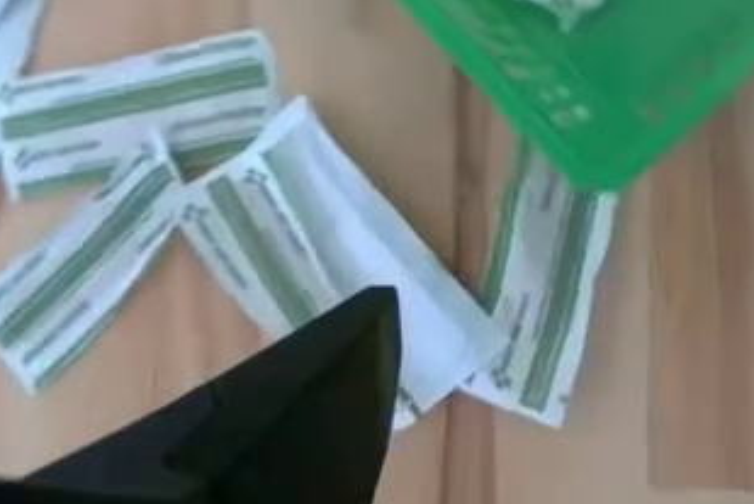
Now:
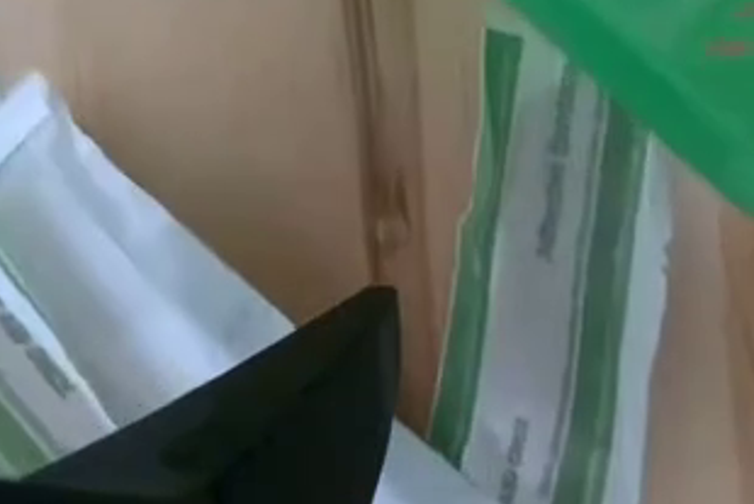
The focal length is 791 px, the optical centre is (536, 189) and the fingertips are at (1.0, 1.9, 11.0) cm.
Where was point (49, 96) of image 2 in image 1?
[306, 106]
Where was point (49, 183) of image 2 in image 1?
[304, 149]
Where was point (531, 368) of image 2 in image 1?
[533, 267]
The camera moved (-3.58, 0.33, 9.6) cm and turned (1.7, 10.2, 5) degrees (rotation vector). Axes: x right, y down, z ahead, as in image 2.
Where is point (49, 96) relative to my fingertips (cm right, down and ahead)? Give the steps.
Same point in image 1: (306, 106)
Lens distortion: small
Without the rotation = (306, 106) rotated by (-1.7, -10.2, -5) degrees = (138, 153)
Parallax in x = 138 - 49 = 89 px
Pixels from centre = 138 - 536 = -398 px
Depth = (focal length · move right - pixels from centre · move ahead) / parallax = (791 · (-3.58) - (-398) · 9.6) / 89 = (-2831.78 - (-3820.8)) / 89 = 989.02 / 89 = 11.1 cm
Right of the camera = (x - centre x) · depth / focal length = (49 - 536) · 11.1 / 791 = -6.8 cm
Down from the camera = (y - centre y) · depth / focal length = (96 - 189) · 11.1 / 791 = -1.3 cm
From the fingertips = (right, down, depth) - fingertips = (-6.8, -1.3, 11.1) - (1.0, 1.9, 11.0) = (-7.8, -3.2, 0.1) cm
Would the fingertips close on that exact spot? no
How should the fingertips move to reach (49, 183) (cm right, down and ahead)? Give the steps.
Same point in image 1: (304, 149)
Lens distortion: small
Without the rotation = (304, 149) rotated by (-1.7, -10.2, -5) degrees = (139, 199)
Parallax in x = 139 - 49 = 90 px
Pixels from centre = 139 - 536 = -397 px
Depth = (focal length · move right - pixels from centre · move ahead) / parallax = (791 · (-3.58) - (-397) · 9.6) / 90 = (-2831.78 - (-3811.2)) / 90 = 979.42 / 90 = 10.9 cm
Right of the camera = (x - centre x) · depth / focal length = (49 - 536) · 10.9 / 791 = -6.7 cm
Down from the camera = (y - centre y) · depth / focal length = (183 - 189) · 10.9 / 791 = -0.1 cm
From the fingertips = (right, down, depth) - fingertips = (-6.7, -0.1, 10.9) - (1.0, 1.9, 11.0) = (-7.7, -2.0, -0.1) cm
Would the fingertips close on that exact spot? no
